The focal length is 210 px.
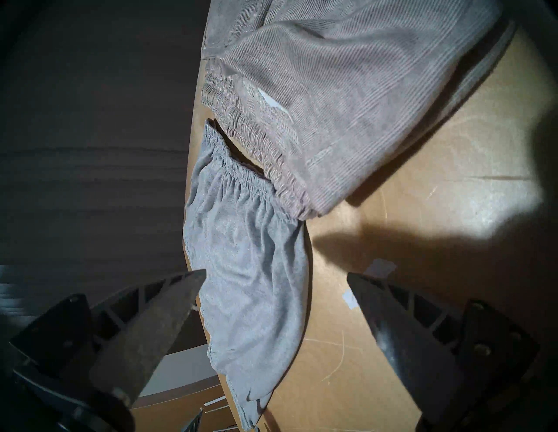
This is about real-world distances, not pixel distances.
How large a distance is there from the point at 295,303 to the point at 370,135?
0.433 feet

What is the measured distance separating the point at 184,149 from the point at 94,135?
407 millimetres

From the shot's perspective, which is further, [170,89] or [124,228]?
[124,228]

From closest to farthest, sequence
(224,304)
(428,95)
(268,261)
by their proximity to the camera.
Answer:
(428,95)
(268,261)
(224,304)

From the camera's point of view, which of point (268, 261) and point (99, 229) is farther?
point (99, 229)

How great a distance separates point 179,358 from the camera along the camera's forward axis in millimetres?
1197

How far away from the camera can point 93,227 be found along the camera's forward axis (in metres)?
1.057

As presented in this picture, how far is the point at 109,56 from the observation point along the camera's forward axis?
629mm

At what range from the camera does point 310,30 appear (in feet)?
0.317

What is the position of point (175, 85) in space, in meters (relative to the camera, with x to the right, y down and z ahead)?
(-0.424, -0.548, 0.823)

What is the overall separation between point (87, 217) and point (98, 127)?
51.2 cm

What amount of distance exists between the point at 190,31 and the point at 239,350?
1.041 m

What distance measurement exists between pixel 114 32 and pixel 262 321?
103.1 cm

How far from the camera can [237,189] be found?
22.6 cm

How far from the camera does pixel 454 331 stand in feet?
0.175

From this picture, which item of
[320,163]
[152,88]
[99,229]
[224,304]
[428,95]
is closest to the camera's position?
[428,95]

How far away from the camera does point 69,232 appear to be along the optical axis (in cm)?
99.9

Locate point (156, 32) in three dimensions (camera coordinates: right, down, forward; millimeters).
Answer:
(-452, -688, 653)

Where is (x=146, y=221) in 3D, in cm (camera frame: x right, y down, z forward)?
(-76.4, 3.8, 119.9)

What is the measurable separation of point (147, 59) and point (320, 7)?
93.2cm

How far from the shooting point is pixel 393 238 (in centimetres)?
10.3

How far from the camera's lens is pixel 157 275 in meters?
1.570

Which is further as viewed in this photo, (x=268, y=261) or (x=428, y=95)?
(x=268, y=261)
